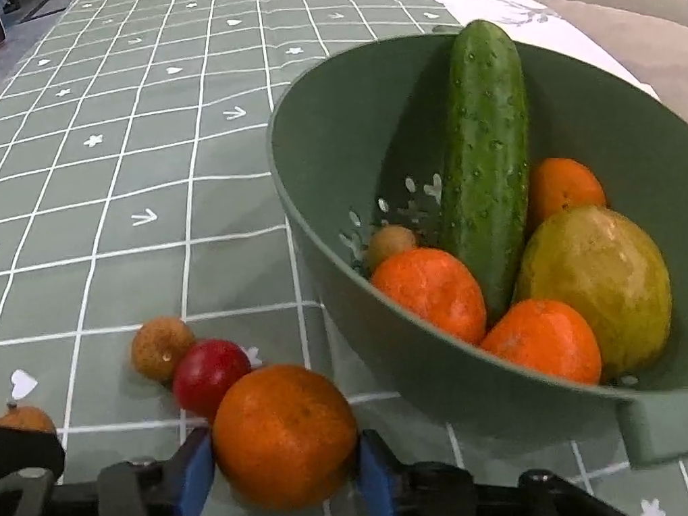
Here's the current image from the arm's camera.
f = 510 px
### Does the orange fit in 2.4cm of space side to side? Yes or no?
No

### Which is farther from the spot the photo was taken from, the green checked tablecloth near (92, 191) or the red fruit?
green checked tablecloth

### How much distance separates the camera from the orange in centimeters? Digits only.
12.7

